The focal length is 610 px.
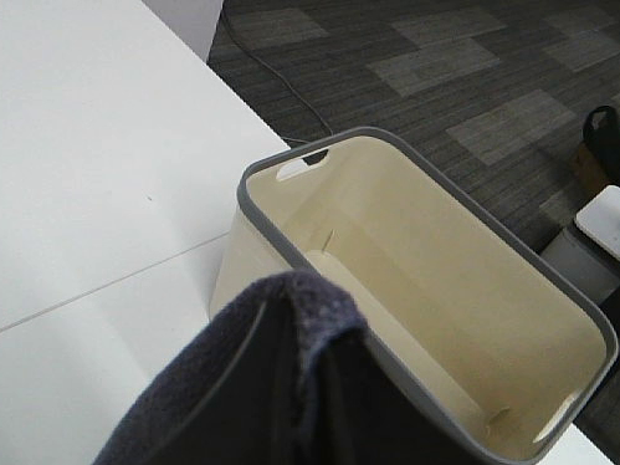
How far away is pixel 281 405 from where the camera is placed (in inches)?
3.25

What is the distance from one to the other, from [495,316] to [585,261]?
1.568 metres

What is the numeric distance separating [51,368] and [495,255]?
48.0 centimetres

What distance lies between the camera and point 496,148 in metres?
2.732

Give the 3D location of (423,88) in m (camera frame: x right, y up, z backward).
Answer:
(0.539, 0.684, -2.890)

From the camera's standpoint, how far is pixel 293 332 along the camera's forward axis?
0.103 m

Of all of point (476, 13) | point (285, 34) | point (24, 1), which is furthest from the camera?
point (476, 13)

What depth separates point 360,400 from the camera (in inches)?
3.29

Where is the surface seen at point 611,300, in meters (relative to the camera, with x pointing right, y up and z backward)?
(0.791, -0.175, -1.658)

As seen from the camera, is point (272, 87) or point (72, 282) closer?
point (72, 282)

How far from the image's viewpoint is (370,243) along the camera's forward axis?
814 mm

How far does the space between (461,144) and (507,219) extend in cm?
43.1

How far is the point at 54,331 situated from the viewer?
65.3cm

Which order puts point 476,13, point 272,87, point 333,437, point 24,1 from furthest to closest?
point 476,13 > point 272,87 > point 24,1 > point 333,437

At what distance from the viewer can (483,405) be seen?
765mm

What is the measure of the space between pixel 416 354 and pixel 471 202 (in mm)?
222

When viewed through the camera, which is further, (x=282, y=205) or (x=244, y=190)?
(x=282, y=205)

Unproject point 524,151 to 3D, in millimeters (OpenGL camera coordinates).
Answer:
(976, 371, -2795)

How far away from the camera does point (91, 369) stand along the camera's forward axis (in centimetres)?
64.1

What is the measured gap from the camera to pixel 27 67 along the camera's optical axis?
0.919 metres

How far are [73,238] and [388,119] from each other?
2.027 meters

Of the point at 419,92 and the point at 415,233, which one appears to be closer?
the point at 415,233

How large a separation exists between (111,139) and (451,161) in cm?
189.6
